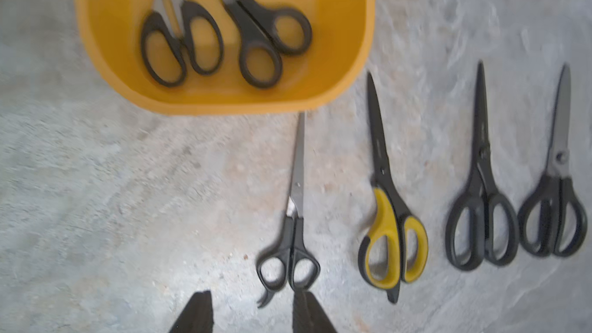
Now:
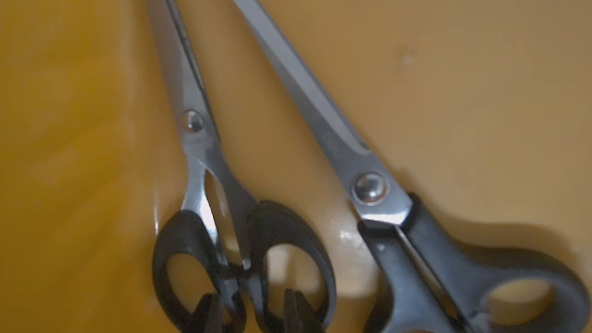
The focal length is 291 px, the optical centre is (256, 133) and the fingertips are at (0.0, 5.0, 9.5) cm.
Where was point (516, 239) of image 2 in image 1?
[281, 5]
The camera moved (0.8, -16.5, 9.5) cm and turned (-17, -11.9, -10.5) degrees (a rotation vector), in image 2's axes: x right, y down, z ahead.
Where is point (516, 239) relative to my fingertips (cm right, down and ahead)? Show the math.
In image 1: (281, 5)
Lens distortion: small, but non-square pixels can throw off triangulation
Depth by eye ≈ 8.5 cm
Right of the camera ≈ 7.6 cm
Down from the camera ≈ 2.9 cm
From the fingertips = (right, down, depth) − fingertips = (7.6, 2.9, 8.5) − (0.0, 5.0, 9.5) = (7.6, -2.1, -1.0) cm
Between the fingers? no
